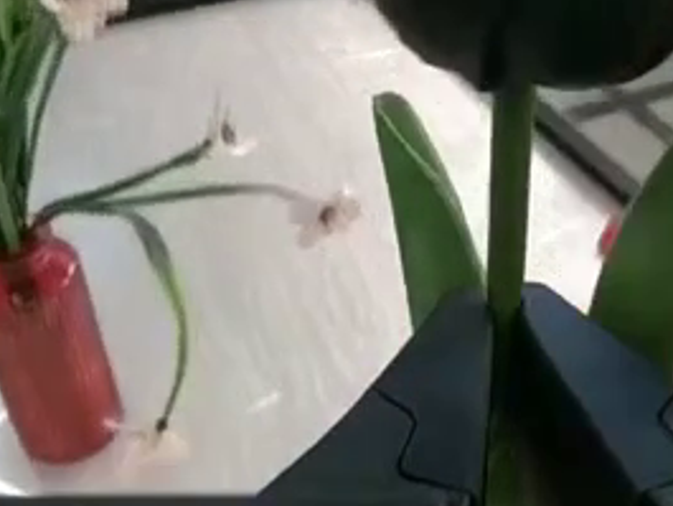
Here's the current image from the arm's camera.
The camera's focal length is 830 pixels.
the green stem at x=509, y=207 camera depth (millimetres) ... 98
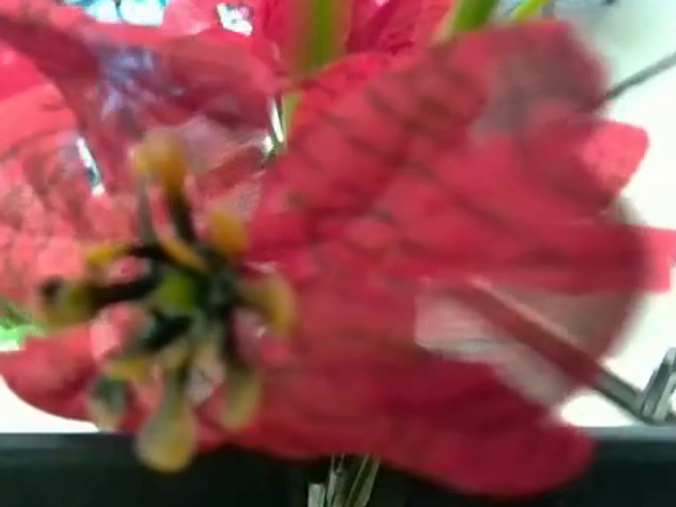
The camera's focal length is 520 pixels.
the spot at x=672, y=370 camera depth (millimetres) ... 490
